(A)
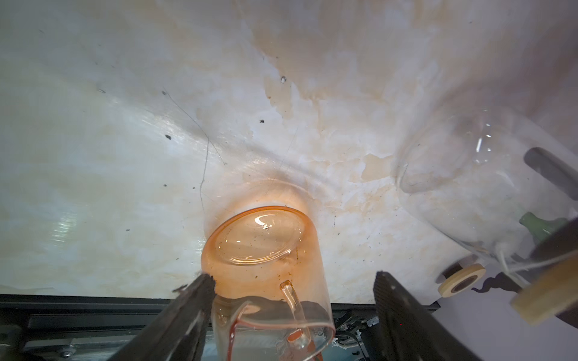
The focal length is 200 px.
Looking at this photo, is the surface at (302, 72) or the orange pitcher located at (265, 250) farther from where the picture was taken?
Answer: The orange pitcher located at (265, 250).
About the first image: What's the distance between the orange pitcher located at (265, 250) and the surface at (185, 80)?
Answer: Approximately 14.4 cm.
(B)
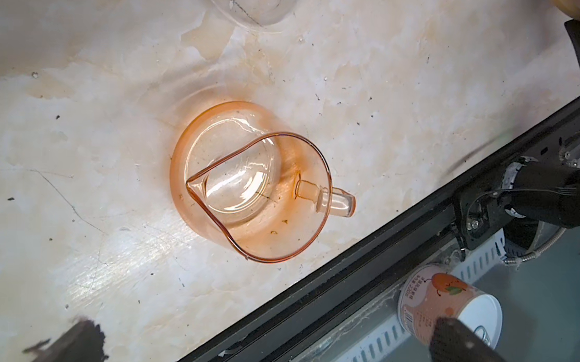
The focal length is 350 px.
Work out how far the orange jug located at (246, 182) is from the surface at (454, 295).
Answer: Approximately 22.8 cm.
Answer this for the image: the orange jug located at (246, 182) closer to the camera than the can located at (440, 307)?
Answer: Yes.
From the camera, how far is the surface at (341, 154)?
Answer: Approximately 33.3 cm.
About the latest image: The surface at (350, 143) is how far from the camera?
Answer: Approximately 33.5 cm.
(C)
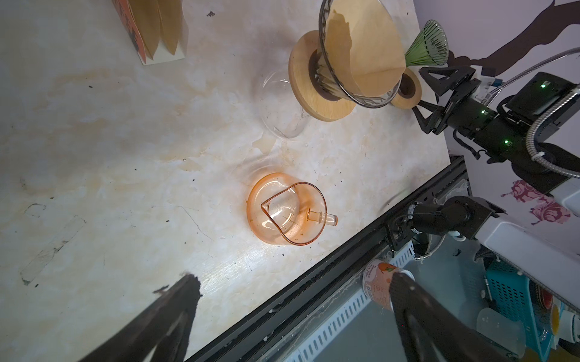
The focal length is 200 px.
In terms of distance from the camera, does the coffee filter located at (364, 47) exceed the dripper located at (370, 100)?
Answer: Yes.
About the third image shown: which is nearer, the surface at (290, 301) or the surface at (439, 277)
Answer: The surface at (290, 301).
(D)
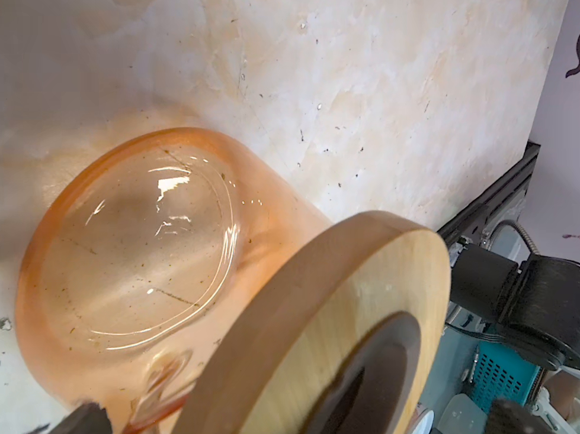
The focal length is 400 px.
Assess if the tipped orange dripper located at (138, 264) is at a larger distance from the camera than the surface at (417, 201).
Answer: No.
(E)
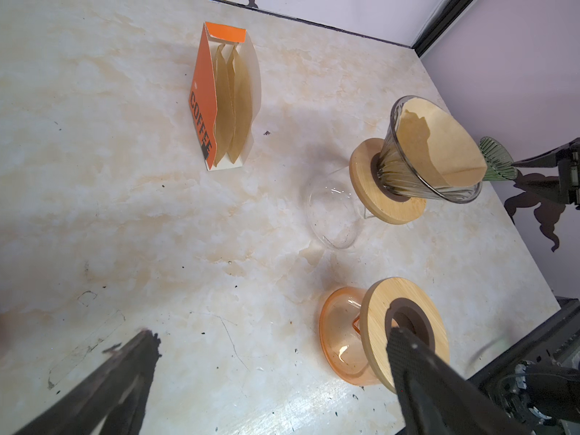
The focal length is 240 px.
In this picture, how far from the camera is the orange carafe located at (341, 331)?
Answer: Approximately 32.4 cm.
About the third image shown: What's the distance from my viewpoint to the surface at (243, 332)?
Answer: Approximately 29.8 cm.
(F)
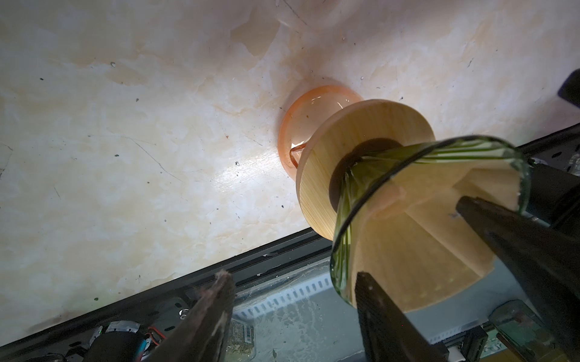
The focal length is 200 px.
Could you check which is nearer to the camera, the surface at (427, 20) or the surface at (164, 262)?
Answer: The surface at (427, 20).
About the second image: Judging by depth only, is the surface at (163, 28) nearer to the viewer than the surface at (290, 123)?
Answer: Yes.
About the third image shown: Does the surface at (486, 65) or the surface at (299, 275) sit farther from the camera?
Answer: The surface at (486, 65).
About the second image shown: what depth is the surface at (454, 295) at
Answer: Approximately 36.0 cm.
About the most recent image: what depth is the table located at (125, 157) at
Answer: Approximately 19.6 cm.
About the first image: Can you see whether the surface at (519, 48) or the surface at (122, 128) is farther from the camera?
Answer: The surface at (519, 48).
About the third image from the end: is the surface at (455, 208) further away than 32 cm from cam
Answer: Yes.
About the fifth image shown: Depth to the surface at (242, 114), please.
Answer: Approximately 30.0 cm.
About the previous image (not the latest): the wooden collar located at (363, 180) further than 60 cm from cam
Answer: No.
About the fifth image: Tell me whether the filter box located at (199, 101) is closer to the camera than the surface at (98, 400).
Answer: No.
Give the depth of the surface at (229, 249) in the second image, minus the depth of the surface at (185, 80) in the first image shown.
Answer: 18.7 cm.
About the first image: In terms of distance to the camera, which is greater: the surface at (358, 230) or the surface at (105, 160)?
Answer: The surface at (358, 230).
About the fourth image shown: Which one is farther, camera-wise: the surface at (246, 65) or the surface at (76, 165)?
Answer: The surface at (246, 65).
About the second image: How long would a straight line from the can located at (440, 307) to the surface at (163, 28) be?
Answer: Approximately 34.1 cm.
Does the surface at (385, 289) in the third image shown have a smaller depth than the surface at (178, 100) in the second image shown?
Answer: No.
